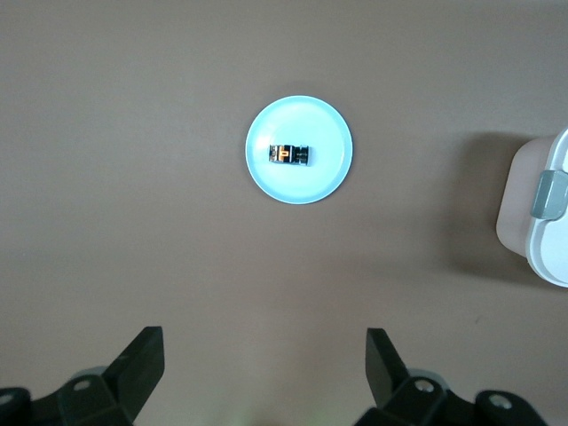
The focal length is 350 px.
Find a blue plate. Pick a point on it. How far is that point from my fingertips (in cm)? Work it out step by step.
Where the fingertips would meet: pixel (265, 346), depth ~ 16.4 cm
Blue plate: pixel (295, 120), depth ~ 60.2 cm
Forward = object depth - fingertip depth = 60.2 - 16.4 = 43.8 cm
Right of the fingertips ~ 2.5 cm
Down from the fingertips ~ -23.1 cm
Total distance = sqrt(forward**2 + right**2 + down**2) = sqrt(43.8**2 + 2.5**2 + (-23.1)**2) = 49.6 cm
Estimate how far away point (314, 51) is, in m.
0.59
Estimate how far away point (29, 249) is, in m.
0.68
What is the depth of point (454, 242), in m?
0.62
